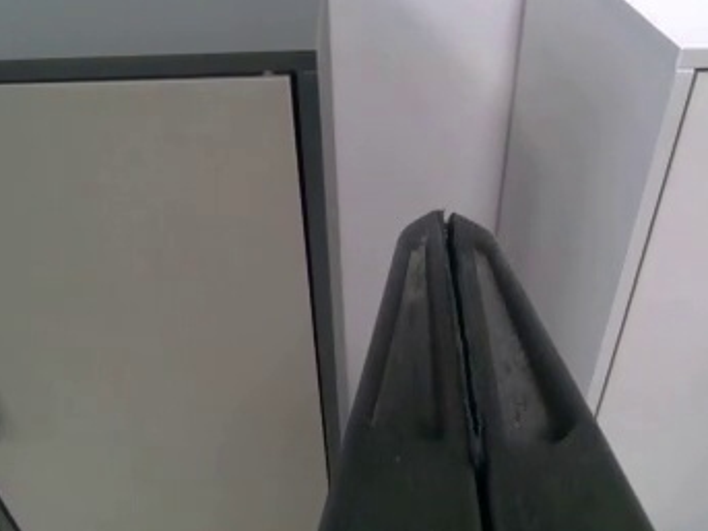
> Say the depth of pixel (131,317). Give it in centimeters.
39 cm
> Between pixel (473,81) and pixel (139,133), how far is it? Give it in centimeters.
36 cm
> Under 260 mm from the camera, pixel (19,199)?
no
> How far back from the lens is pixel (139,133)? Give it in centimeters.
32 cm
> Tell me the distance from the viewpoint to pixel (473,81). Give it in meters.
0.59 m
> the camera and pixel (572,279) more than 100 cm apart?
no
